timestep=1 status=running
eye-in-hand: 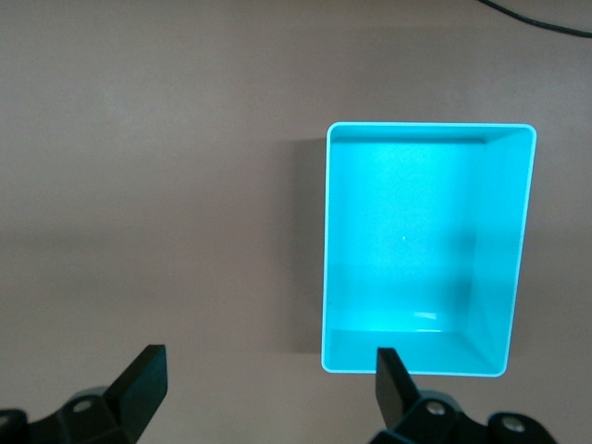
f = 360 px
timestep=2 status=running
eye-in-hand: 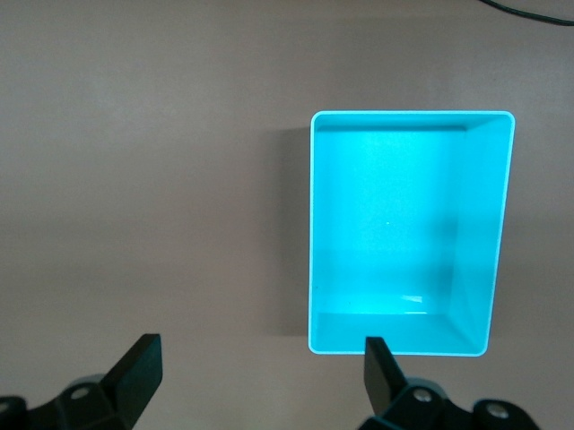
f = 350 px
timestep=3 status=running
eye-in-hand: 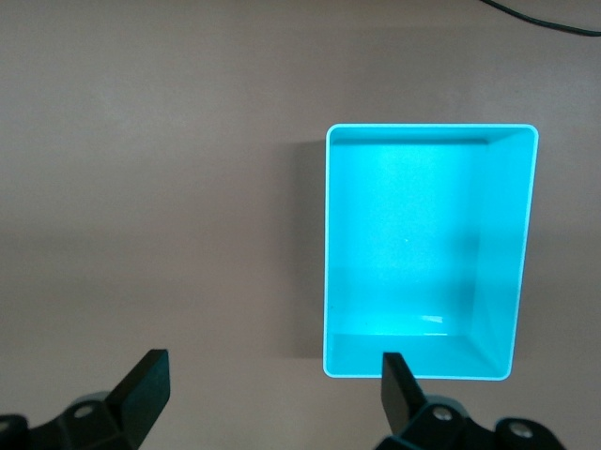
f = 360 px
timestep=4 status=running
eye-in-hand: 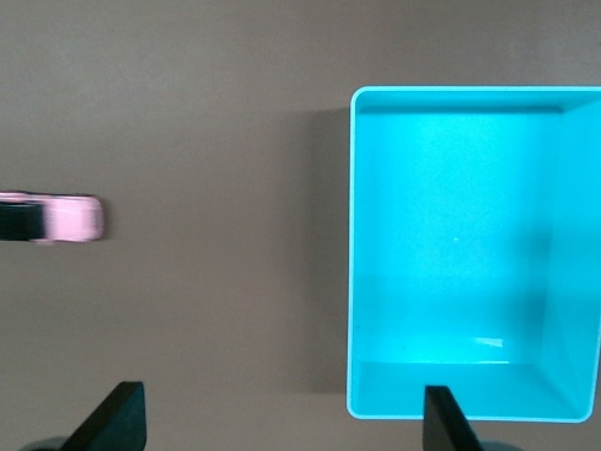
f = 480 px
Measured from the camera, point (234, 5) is 0.457 m away.
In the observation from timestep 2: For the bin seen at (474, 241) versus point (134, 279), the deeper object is point (134, 279).
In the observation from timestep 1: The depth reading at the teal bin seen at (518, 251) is 0.393 m.
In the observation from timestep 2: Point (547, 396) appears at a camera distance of 0.536 m.
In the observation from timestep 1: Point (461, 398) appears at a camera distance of 0.540 m.
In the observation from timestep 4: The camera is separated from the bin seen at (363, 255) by 0.491 m.
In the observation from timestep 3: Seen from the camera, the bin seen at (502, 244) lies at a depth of 0.428 m.
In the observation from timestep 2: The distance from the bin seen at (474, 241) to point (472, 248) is 0.013 m.
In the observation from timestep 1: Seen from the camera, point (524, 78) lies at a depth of 0.452 m.
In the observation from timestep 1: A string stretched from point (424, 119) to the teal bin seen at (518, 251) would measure 0.199 m.
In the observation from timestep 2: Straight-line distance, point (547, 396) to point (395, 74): 0.542 m.
